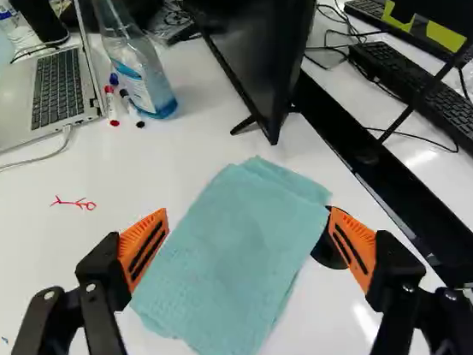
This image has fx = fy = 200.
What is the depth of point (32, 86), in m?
0.461
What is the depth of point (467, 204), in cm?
31.8
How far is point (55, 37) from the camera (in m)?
0.559
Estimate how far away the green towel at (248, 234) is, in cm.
26.8
